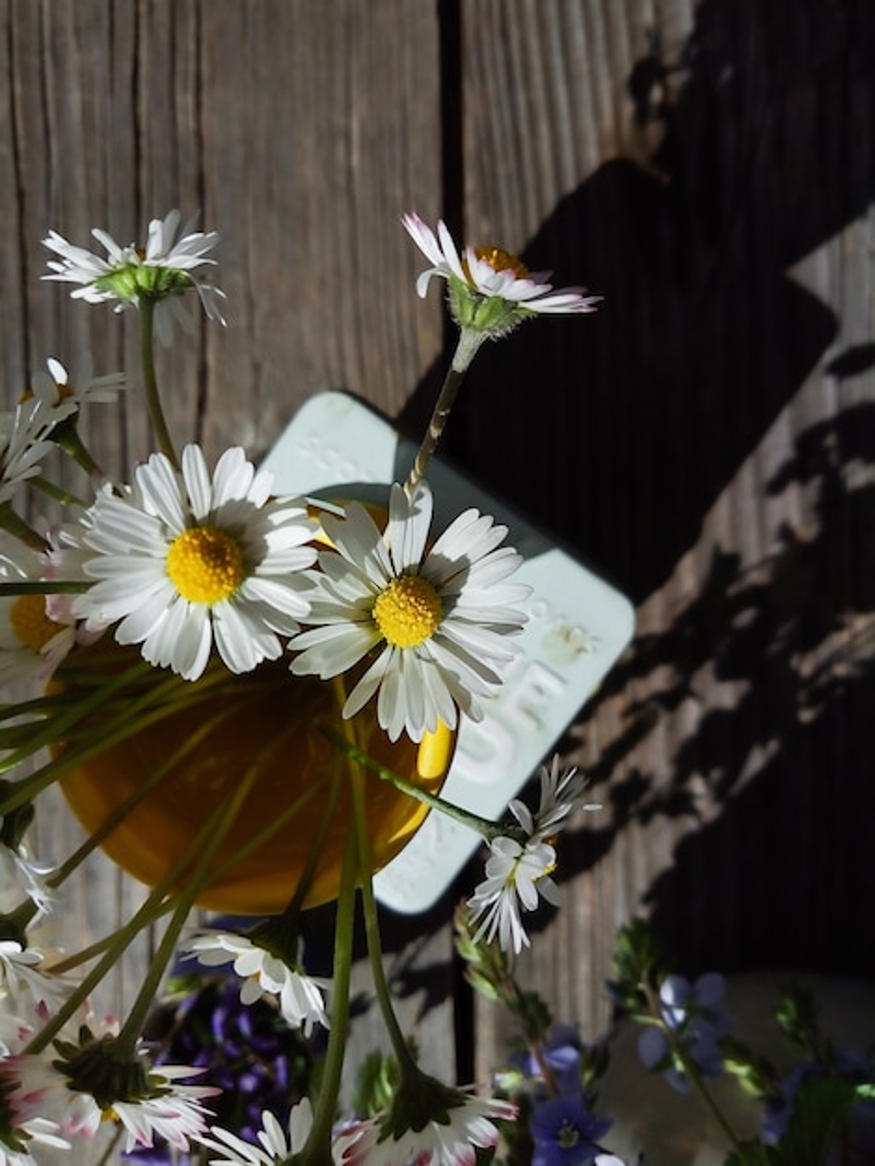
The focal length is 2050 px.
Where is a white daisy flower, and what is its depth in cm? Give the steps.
Location: (194, 563)
Edge pixels: (62, 552), (304, 576)
Apparent size = sqrt((304 - 62)^2 + (576 - 552)^2) = 243 px
Physical size: about 2.3 cm
Depth = focal length * physical size / apparent size = 2050 * 2.3 / 243 = 19.4 cm
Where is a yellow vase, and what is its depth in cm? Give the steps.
Location: (235, 753)
Edge pixels: (60, 753), (425, 809)
Apparent size = sqrt((425 - 60)^2 + (809 - 753)^2) = 369 px
Physical size: about 4.2 cm
Depth = focal length * physical size / apparent size = 2050 * 4.2 / 369 = 23.3 cm
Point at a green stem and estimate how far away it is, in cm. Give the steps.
Location: (373, 926)
Edge pixels: (354, 766), (403, 1071)
Apparent size = sqrt((403 - 354)^2 + (1071 - 766)^2) = 309 px
Physical size: about 3.1 cm
Depth = focal length * physical size / apparent size = 2050 * 3.1 / 309 = 20.6 cm
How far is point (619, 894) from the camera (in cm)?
31.1
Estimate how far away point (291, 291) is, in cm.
31.0
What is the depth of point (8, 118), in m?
0.31
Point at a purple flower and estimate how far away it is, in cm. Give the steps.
Location: (687, 1027)
Edge pixels: (671, 1084), (704, 975)
Apparent size = sqrt((704 - 671)^2 + (1084 - 975)^2) = 114 px
Physical size: about 1.5 cm
Depth = focal length * physical size / apparent size = 2050 * 1.5 / 114 = 27.0 cm
